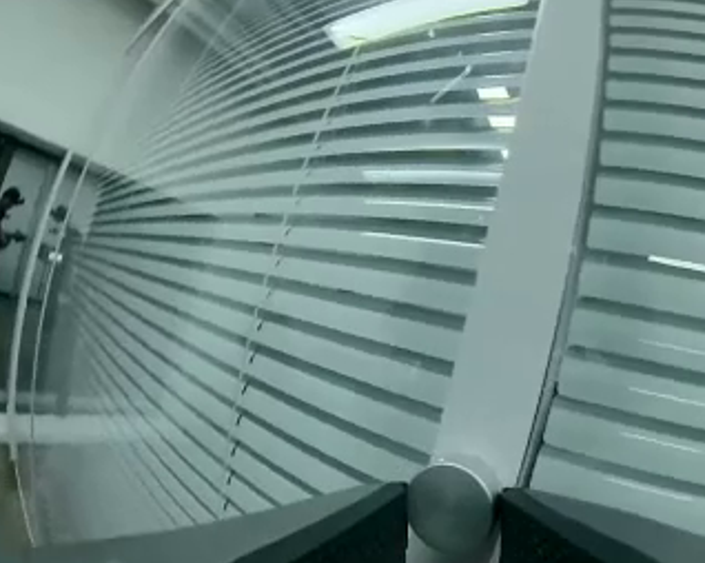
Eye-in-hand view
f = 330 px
The distance separating point x=519, y=457 and the post located at x=539, y=178 is roughly 0.112 m.
Of point x=448, y=98 and the round metal knob located at x=451, y=502, the lower depth value goes to the round metal knob located at x=451, y=502.
Seen from the camera, the post located at x=539, y=178 lies at a depth of 0.121 m.
Of point x=391, y=167 and point x=240, y=541, the one nearer the lens is point x=240, y=541.
In camera coordinates, point x=519, y=457 has a depth of 0.098 m.
Taking depth into account, point x=488, y=45 and the round metal knob located at x=451, y=502 are 0.260 m apart.
The distance between the camera and point x=488, y=45 comes out to 0.192 m.
